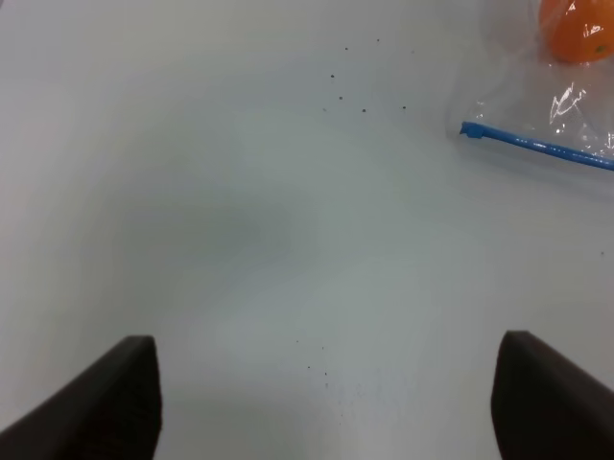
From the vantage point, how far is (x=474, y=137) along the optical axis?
46.6 centimetres

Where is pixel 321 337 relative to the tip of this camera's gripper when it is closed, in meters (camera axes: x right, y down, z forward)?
(0.003, 0.038, 0.256)

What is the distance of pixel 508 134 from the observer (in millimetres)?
466

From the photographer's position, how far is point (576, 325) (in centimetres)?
39.0

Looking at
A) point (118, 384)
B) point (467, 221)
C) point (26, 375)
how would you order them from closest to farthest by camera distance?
point (118, 384), point (26, 375), point (467, 221)

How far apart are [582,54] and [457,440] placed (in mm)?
356

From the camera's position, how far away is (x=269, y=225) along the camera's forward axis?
421 mm

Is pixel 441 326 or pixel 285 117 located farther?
pixel 285 117

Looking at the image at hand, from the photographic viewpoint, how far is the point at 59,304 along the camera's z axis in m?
0.385

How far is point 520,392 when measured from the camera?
0.111 m

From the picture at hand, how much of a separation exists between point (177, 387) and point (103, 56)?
11.70 inches

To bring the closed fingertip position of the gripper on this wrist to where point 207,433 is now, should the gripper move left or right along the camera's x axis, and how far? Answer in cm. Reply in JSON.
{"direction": "left", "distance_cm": 6.6}

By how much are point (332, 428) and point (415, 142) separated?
23.2 cm

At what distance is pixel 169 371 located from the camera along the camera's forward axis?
366mm

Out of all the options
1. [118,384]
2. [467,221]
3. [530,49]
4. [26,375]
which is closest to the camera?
[118,384]

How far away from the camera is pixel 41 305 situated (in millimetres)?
384

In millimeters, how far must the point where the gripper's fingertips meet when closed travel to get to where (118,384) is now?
44

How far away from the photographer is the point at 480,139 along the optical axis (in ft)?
1.533

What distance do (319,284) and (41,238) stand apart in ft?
0.645

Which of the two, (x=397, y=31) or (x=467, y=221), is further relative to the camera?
(x=397, y=31)

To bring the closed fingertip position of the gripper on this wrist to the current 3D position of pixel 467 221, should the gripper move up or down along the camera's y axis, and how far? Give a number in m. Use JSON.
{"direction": "up", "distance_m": 0.039}

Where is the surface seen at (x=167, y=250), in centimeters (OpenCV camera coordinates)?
(-10.1, 1.2, 40.8)

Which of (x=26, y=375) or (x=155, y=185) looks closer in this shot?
(x=26, y=375)

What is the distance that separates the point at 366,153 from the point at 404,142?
3.3 centimetres

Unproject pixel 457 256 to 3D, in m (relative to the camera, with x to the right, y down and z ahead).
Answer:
(0.103, 0.016, 0.413)

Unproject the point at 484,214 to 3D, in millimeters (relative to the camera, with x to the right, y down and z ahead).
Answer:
(127, -14, 432)

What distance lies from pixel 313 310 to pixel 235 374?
65mm
